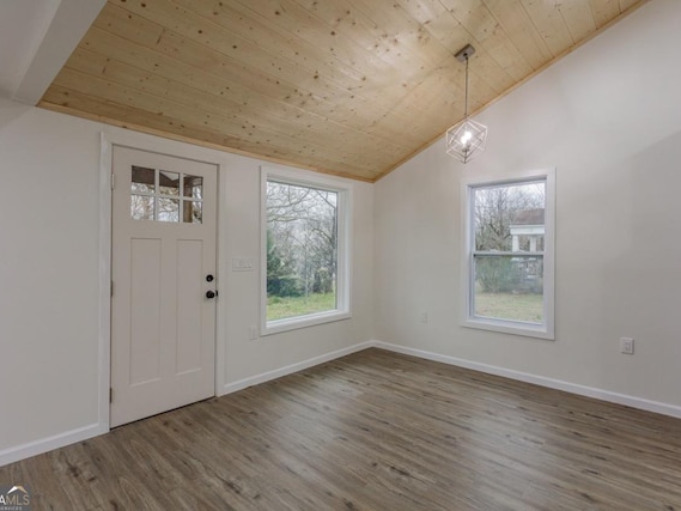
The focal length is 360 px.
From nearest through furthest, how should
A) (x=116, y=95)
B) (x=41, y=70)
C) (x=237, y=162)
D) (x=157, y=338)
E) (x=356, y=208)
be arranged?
1. (x=41, y=70)
2. (x=116, y=95)
3. (x=157, y=338)
4. (x=237, y=162)
5. (x=356, y=208)

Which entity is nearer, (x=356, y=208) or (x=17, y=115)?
(x=17, y=115)

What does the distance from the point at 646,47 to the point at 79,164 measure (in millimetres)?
4509

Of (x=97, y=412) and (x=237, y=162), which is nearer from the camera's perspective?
(x=97, y=412)

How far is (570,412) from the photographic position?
9.62 ft

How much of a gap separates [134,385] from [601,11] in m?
4.78

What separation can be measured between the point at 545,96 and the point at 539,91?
3.2 inches

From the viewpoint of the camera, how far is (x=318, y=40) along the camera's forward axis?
2.41 metres

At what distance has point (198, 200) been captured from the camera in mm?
3064

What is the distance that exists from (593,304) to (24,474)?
171 inches

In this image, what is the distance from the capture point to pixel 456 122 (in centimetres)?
403

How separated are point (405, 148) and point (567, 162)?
5.47ft

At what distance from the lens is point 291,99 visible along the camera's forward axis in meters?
2.87

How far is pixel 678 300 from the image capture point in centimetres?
286

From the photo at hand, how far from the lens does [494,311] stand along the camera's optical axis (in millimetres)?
3892

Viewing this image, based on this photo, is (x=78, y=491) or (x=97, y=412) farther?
(x=97, y=412)

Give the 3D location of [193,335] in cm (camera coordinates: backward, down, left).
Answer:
(-304, 68, 126)

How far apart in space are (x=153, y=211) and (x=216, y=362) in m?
1.40

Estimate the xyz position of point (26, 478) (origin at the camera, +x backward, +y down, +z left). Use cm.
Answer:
(-203, 127, 179)

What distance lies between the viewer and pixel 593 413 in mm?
2912

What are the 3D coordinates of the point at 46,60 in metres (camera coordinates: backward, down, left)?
(-1.81, -0.99, 1.50)

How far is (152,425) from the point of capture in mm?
2657

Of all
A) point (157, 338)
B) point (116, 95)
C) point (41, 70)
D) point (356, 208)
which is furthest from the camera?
point (356, 208)
